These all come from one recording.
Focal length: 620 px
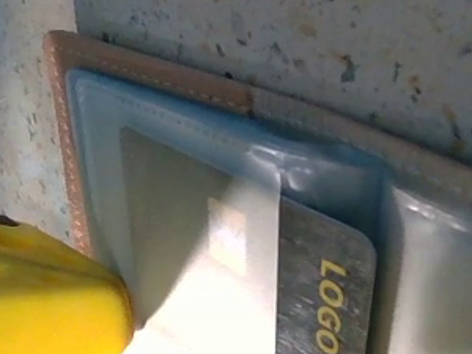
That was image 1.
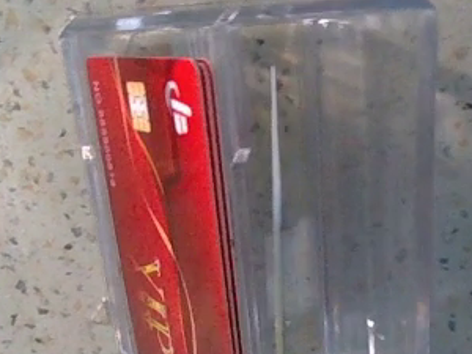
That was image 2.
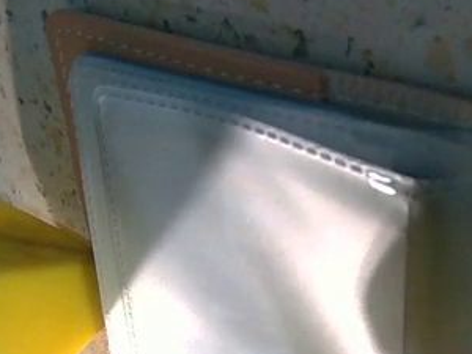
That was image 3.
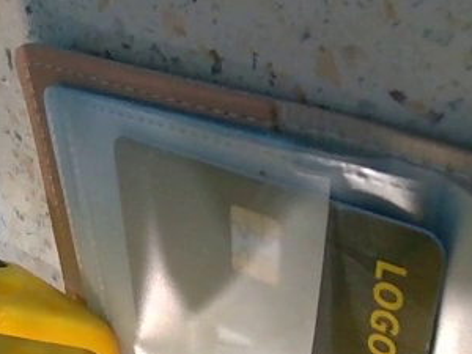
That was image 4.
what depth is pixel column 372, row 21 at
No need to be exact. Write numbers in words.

seven centimetres

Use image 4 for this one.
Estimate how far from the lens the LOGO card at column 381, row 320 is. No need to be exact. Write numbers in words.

eight centimetres

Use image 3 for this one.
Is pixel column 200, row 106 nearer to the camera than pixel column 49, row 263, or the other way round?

pixel column 200, row 106

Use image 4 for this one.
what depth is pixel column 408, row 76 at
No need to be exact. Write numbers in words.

seven centimetres

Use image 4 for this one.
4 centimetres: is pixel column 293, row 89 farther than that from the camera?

yes

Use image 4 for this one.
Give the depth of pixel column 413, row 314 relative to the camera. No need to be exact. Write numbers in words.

seven centimetres

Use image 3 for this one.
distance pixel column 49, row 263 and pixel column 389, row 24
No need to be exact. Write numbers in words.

eight centimetres

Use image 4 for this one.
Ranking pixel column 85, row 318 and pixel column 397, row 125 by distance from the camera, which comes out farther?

pixel column 85, row 318

